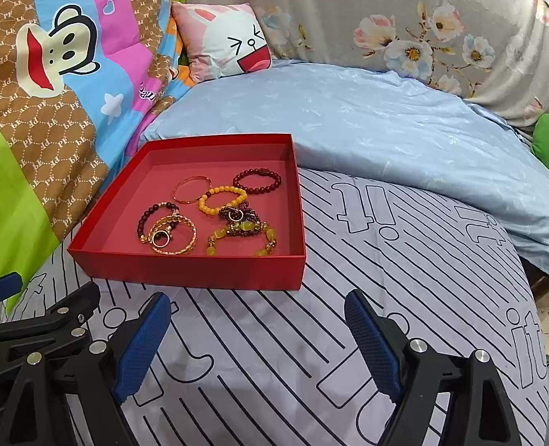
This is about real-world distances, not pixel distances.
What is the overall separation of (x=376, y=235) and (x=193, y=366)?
0.237 m

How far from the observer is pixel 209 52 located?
2.242 ft

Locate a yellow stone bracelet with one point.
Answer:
(242, 237)

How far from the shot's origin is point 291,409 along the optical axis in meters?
0.148

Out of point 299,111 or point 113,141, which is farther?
point 299,111

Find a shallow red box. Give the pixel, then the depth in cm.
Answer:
(192,271), 20.8 cm

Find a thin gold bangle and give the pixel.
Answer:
(192, 193)

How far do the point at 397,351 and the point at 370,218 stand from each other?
0.839ft

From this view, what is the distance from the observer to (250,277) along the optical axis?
8.35 inches

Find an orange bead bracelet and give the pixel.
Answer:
(222, 200)

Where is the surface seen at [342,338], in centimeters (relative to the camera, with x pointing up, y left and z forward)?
(-9.6, -5.9, 19.1)

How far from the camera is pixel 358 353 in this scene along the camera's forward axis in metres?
0.180

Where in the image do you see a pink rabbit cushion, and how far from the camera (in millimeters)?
[222, 40], 682 millimeters

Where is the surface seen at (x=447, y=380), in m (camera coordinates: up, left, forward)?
(-0.046, -0.053, 0.051)

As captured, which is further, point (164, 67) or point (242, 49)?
point (242, 49)

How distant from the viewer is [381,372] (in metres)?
0.066

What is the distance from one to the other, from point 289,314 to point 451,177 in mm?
345

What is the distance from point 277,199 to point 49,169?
1.122ft

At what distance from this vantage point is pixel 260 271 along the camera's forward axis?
0.674 feet

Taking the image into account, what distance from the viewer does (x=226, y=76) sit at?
782mm

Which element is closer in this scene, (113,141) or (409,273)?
(409,273)

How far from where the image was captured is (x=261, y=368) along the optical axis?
6.84 inches
